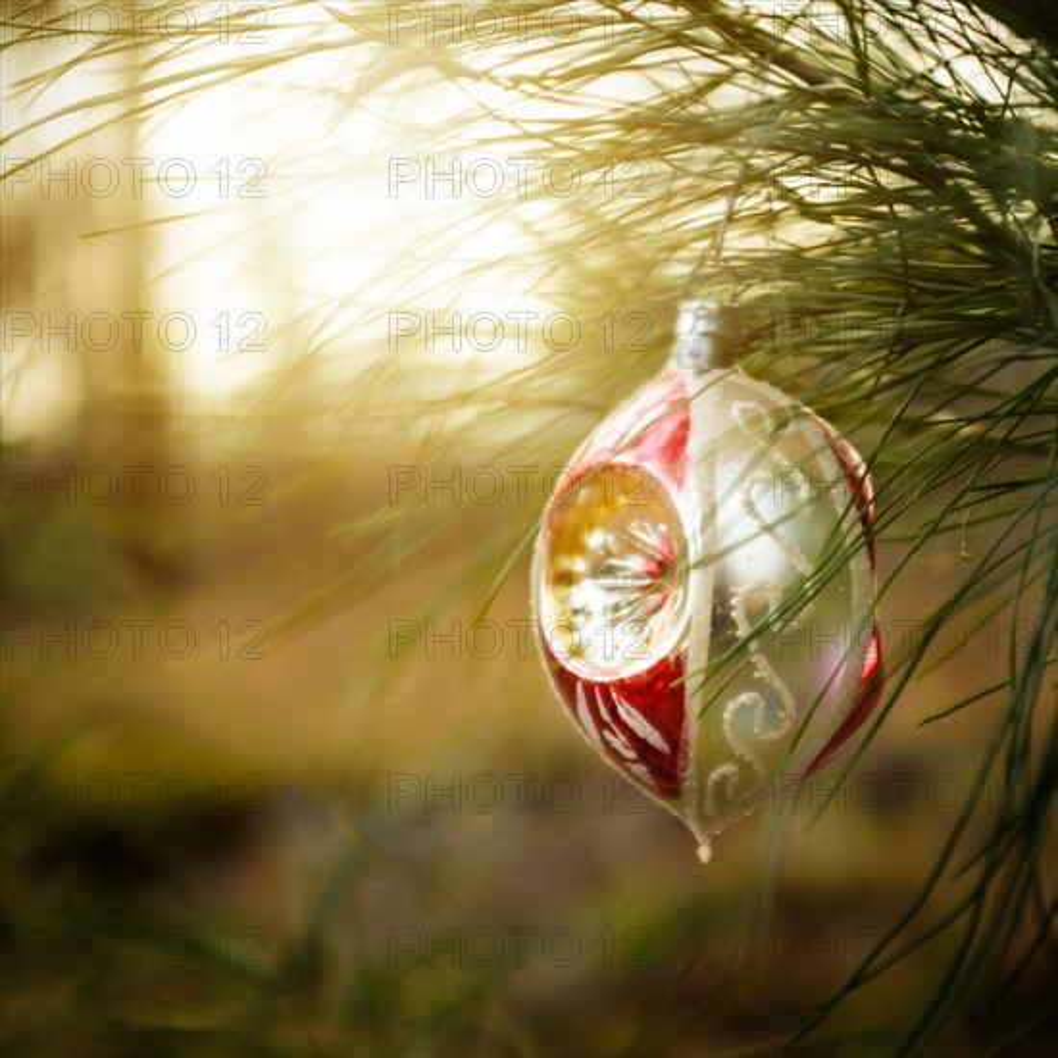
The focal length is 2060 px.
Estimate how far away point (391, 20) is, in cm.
36.2
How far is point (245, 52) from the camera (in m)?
0.371
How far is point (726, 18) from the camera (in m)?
0.388
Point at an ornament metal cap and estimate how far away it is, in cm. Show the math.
Location: (706, 335)
Edges: (681, 366), (731, 304)
Size in the image = √((731 − 681)² + (366 − 304)²) = 80 px
Actual size ≈ 1.5 cm
Depth = focal length × actual size / size in the image = 2060 × 1.5 / 80 = 38.6 cm
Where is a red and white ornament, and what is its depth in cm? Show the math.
Location: (710, 587)
Edges: (703, 302), (706, 856)
Size in the image = √((706 − 703)² + (856 − 302)²) = 554 px
Actual size ≈ 10.4 cm
Depth = focal length × actual size / size in the image = 2060 × 10.4 / 554 = 38.7 cm
